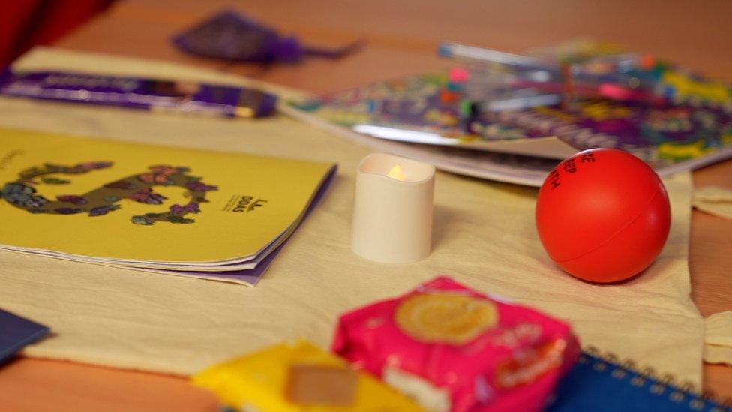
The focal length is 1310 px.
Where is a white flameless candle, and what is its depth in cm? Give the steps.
Pixel: (393, 209)
Edges: (391, 263), (394, 156)
Apparent size = √((394 - 391)² + (263 - 156)²) = 107 px
Physical size ≈ 5.1 cm
Depth = focal length × physical size / apparent size = 1310 × 5.1 / 107 = 62.4 cm
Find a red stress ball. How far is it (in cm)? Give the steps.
Pixel: (602, 215)
Edges: (539, 190), (665, 240)
Apparent size = √((665 - 539)² + (240 - 190)²) = 136 px
Physical size ≈ 6.3 cm
Depth = focal length × physical size / apparent size = 1310 × 6.3 / 136 = 60.7 cm
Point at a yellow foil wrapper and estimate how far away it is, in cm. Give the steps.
Pixel: (295, 377)
Edges: (196, 374), (419, 408)
Apparent size = √((419 - 196)² + (408 - 374)²) = 226 px
Physical size ≈ 8.4 cm
Depth = focal length × physical size / apparent size = 1310 × 8.4 / 226 = 48.7 cm
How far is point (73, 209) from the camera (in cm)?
66.4
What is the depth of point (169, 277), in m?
0.613
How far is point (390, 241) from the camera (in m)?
0.635
